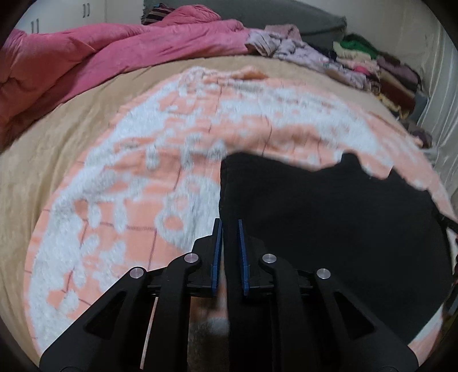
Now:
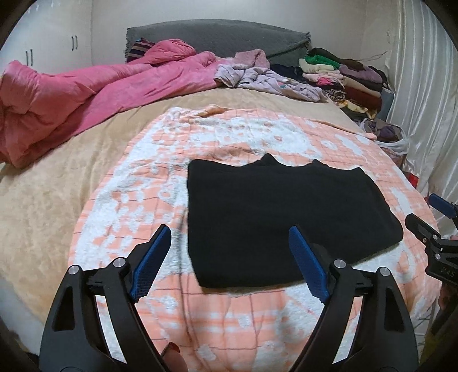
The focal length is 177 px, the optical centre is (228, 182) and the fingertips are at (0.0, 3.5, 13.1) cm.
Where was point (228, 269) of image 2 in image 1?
out of view
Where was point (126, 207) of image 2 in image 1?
[95, 238]
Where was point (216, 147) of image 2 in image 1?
[270, 127]
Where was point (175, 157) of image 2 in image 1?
[196, 137]
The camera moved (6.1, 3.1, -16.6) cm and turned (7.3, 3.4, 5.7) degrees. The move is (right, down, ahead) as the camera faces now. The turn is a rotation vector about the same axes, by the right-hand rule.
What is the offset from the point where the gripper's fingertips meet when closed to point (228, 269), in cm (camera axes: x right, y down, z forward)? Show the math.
In image 1: out of view, so can't triangulate
Depth by eye ≈ 19.4 cm
Right of the camera ≈ 0.0 cm
Down from the camera ≈ 10.5 cm
From the fingertips = (right, down, depth) − fingertips = (0.0, 10.5, 19.4) − (0.0, 3.5, 13.1) = (0.0, 7.0, 6.3) cm
Is that point where the fingertips would close? no
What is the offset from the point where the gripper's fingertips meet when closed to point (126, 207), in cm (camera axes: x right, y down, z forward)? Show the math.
In image 1: (95, 238)
Lens distortion: too large to triangulate
Depth by eye ≈ 26.7 cm
Right of the camera ≈ -17.8 cm
Down from the camera ≈ 4.4 cm
From the fingertips = (right, down, depth) − fingertips = (-17.8, 4.4, 26.7) − (0.0, 3.5, 13.1) = (-17.8, 0.9, 13.6) cm
Is that point where the fingertips would close? no
